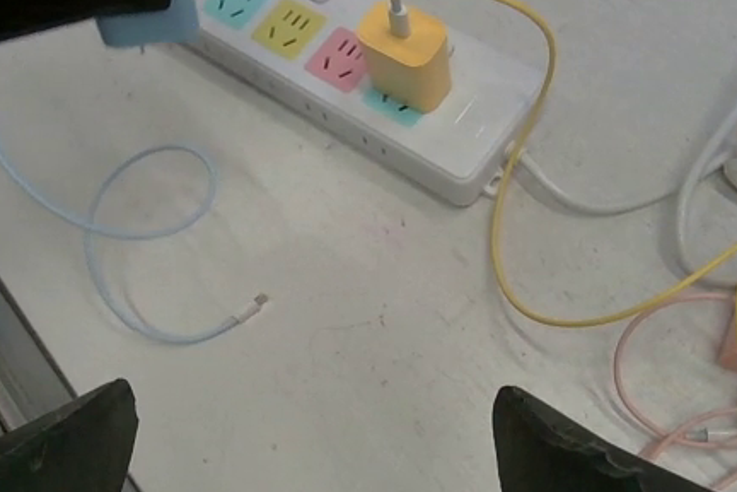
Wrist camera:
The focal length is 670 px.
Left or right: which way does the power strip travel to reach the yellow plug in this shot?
right

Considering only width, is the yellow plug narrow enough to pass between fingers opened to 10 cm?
Yes

